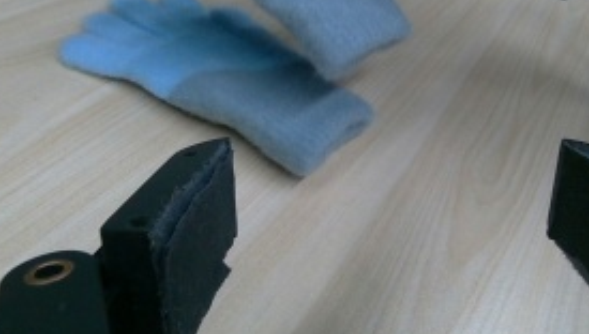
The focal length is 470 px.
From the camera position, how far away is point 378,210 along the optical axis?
18.7cm

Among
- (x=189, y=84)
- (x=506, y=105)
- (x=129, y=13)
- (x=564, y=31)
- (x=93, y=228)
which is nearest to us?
(x=93, y=228)

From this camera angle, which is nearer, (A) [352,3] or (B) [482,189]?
(A) [352,3]

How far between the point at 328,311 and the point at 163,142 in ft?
0.301

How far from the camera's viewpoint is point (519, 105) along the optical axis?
0.830 ft

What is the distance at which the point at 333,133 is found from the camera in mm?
189

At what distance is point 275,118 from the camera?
0.185m

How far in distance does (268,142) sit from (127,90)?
6.8 cm

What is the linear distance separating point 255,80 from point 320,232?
0.238ft

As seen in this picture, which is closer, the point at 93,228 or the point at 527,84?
the point at 93,228

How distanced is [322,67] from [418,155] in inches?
2.78

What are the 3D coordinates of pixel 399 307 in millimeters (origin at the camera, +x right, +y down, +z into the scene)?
(37, 49, 162)

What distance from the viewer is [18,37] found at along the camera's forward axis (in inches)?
8.43

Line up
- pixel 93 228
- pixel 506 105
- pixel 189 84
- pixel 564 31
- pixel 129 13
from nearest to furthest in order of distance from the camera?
pixel 93 228 < pixel 189 84 < pixel 129 13 < pixel 506 105 < pixel 564 31

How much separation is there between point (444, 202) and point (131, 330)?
6.14 inches

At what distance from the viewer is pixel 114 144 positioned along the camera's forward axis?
18.6 centimetres

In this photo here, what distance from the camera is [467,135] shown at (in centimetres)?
22.8

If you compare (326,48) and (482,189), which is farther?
(482,189)

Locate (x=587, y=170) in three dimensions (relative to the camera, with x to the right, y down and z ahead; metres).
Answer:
(0.056, 0.001, 0.083)

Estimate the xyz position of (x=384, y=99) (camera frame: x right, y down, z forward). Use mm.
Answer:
(46, -35, 234)

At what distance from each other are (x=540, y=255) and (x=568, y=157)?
0.116 meters

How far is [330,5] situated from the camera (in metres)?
0.170

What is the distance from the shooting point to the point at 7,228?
0.159 meters
